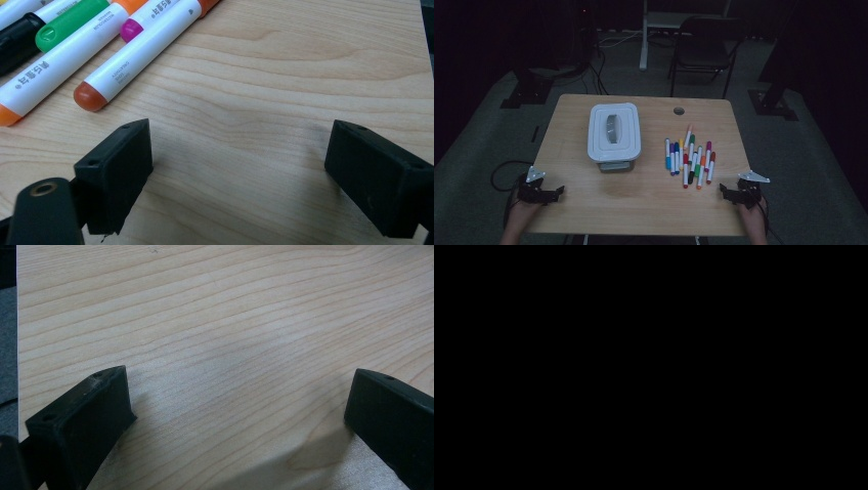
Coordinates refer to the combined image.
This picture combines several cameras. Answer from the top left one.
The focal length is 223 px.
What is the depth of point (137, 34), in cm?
12.3
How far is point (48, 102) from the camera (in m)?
0.119
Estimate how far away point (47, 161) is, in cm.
10.3
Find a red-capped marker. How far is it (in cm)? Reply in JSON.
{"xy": [138, 56], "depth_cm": 11.8}
